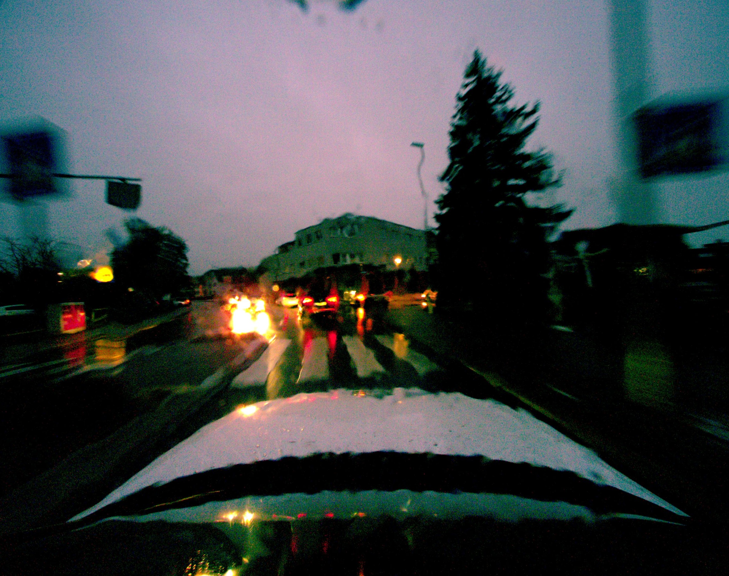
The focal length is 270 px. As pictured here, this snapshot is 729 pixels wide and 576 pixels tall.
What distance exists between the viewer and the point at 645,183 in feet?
10.1

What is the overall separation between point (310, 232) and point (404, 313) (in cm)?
2789

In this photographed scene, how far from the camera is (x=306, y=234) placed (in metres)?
39.6

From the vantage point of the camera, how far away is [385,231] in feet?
126

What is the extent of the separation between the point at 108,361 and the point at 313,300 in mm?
7863

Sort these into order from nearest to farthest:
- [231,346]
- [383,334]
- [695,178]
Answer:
[695,178], [231,346], [383,334]

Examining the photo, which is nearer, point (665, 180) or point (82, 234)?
point (665, 180)

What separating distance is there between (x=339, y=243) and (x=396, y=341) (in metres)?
27.8

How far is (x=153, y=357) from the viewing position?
6.51 metres

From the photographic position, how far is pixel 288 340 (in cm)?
822

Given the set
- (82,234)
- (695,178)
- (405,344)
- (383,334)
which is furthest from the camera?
(383,334)

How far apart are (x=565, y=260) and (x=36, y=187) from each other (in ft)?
121

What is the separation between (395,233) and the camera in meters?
40.4

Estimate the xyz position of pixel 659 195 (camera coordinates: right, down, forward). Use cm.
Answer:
(328, -101, 309)

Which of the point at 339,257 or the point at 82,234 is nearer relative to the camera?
the point at 82,234

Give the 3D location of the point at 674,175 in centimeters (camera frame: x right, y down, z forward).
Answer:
(339, -122, 304)

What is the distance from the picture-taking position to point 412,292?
35652 mm

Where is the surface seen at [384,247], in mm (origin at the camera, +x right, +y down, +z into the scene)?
(1997, -5264, 37655)

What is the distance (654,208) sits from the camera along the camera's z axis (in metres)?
3.15

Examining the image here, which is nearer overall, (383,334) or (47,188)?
(47,188)

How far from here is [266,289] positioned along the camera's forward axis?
62.4 meters

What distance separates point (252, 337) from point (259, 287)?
5662 centimetres

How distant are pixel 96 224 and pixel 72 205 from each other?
0.28m
